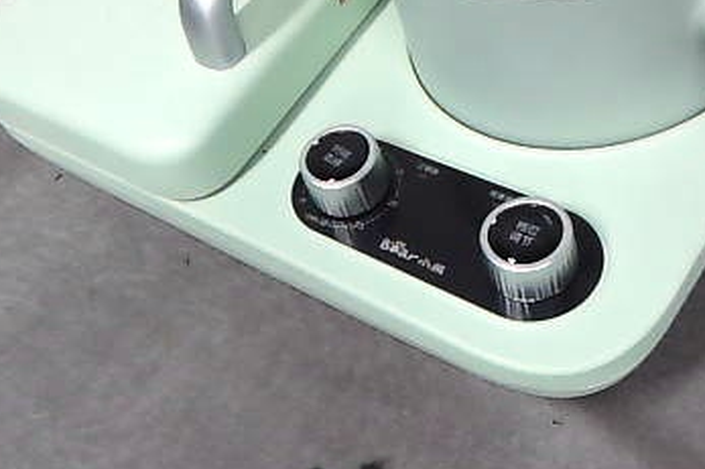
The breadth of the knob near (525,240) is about 3.1cm.
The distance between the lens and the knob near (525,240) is 32.3cm.
